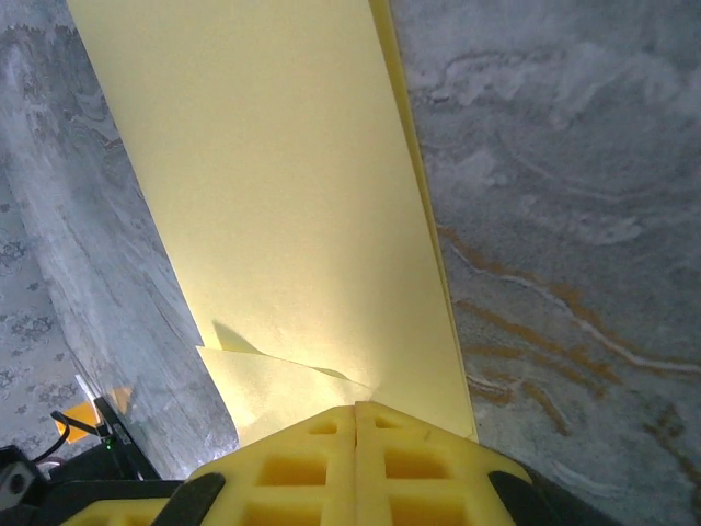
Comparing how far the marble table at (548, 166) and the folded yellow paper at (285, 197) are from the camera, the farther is the folded yellow paper.
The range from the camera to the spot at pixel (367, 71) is 6.4 cm.
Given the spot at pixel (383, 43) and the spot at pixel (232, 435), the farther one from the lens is the spot at pixel (232, 435).
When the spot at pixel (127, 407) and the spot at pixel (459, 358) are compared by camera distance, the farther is the spot at pixel (127, 407).
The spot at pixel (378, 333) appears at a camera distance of 8.1 cm.
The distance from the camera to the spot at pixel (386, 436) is 7.5 cm.
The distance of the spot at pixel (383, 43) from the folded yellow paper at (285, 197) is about 3.8 cm.
